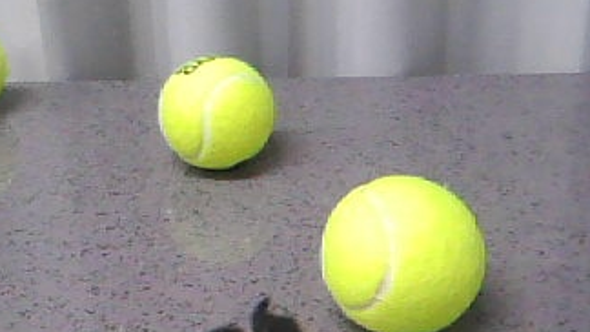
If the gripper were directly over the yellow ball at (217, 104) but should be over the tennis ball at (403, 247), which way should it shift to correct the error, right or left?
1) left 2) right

2

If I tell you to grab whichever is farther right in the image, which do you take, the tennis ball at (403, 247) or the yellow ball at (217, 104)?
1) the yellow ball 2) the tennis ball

2

